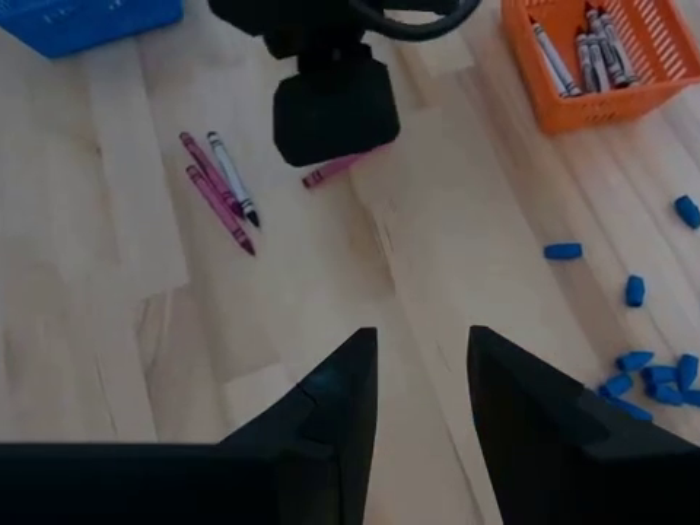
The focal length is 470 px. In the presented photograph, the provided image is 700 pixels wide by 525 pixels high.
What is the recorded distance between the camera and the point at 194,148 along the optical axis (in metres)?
0.387

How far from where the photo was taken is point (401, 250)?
1.145ft

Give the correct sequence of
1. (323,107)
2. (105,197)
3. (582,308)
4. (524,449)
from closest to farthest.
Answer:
(524,449) < (323,107) < (582,308) < (105,197)

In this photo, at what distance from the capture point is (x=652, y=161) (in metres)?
0.356

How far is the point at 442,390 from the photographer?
1.032 ft

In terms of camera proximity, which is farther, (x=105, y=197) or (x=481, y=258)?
(x=105, y=197)

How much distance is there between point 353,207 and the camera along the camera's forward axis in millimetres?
363

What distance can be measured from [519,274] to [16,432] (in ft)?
1.188

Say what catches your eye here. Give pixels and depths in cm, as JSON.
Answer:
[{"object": "crayon", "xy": [333, 174], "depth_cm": 37.4}]

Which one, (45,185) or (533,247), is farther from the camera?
(45,185)

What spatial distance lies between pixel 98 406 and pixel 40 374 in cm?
5.0

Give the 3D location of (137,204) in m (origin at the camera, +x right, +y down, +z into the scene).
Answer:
(-0.165, -0.045, 0.378)

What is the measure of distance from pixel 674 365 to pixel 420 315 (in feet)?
0.572

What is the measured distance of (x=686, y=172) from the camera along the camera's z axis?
0.351 m

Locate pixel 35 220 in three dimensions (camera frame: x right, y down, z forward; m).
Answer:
(-0.244, -0.032, 0.380)

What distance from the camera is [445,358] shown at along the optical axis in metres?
0.321

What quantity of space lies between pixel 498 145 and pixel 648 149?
4.65 inches

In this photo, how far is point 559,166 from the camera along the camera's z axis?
36.1 centimetres
